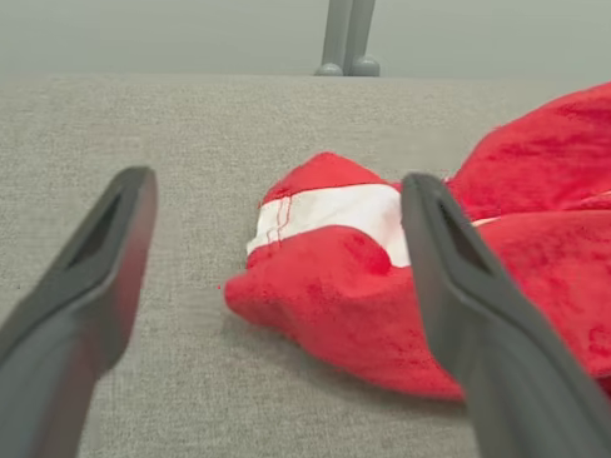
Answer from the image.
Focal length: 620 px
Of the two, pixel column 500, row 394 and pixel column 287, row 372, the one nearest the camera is pixel column 500, row 394.
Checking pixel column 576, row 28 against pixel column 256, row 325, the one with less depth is pixel column 256, row 325.
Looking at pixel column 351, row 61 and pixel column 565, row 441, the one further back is pixel column 351, row 61.
